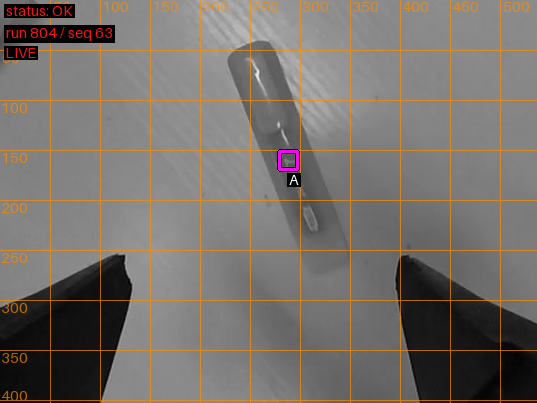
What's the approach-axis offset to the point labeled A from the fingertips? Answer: To be level with the point labeled A, the gripper must still advance 93 mm.
